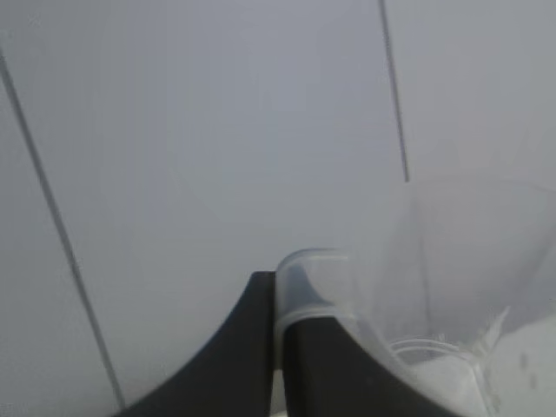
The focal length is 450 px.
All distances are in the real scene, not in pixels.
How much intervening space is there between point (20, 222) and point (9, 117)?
0.310 feet

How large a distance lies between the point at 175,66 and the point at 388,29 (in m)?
0.201

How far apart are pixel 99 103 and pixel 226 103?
0.108 m

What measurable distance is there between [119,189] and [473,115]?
1.170 feet

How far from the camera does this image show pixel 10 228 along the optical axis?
0.405m

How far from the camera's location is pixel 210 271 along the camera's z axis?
0.446m

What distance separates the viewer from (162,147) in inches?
16.31

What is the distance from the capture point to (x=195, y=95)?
0.401m

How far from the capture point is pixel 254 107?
0.415 meters

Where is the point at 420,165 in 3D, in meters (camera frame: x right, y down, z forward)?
(0.141, -0.032, 0.461)

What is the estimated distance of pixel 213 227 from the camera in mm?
439

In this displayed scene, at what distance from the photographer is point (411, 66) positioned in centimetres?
43.7

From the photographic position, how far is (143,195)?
421 mm

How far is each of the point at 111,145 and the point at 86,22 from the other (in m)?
0.103

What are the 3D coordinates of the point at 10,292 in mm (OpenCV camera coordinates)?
(-252, 88, 418)

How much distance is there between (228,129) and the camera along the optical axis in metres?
0.423

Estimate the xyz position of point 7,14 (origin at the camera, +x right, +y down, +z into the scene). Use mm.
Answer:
(-217, -144, 356)

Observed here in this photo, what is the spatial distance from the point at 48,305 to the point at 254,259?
0.198 metres
